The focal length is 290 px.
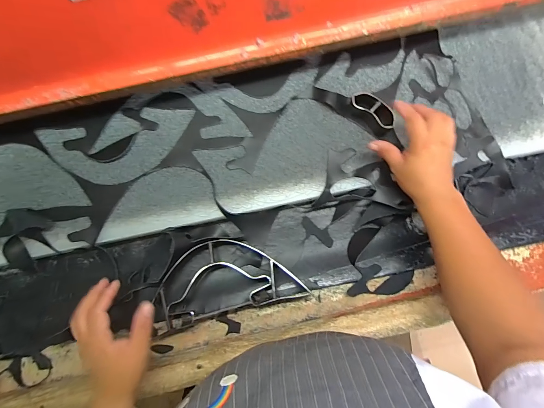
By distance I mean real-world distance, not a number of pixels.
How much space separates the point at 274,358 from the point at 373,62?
0.489 meters

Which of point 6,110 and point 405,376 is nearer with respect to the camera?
point 405,376

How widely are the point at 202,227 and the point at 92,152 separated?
0.221 metres

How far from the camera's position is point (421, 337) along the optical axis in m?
1.409

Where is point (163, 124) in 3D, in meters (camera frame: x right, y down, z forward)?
(-0.186, -0.136, 0.503)

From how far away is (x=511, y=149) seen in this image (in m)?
0.483

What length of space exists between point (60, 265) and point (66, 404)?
206 millimetres

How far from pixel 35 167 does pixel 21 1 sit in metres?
0.271

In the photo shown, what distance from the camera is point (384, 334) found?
16.71 inches

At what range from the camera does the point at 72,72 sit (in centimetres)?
42.4

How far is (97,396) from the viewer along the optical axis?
34.1 centimetres

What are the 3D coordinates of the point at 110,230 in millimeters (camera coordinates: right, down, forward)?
(-258, 43, 470)

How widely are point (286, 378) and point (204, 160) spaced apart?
1.136ft

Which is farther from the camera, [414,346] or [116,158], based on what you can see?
[414,346]

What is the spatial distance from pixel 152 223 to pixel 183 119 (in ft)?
0.606

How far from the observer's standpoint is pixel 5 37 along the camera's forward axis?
0.359 meters

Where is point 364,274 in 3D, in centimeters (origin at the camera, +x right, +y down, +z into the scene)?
(14.7, 11.2, 46.7)

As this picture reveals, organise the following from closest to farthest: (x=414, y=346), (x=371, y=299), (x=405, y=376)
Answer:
(x=405, y=376) → (x=371, y=299) → (x=414, y=346)

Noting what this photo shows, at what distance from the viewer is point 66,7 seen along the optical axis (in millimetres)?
324

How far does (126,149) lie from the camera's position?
1.599ft

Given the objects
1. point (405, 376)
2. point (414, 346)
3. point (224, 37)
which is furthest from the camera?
point (414, 346)

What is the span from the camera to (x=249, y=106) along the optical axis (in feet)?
1.652

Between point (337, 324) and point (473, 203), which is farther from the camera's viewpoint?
point (473, 203)
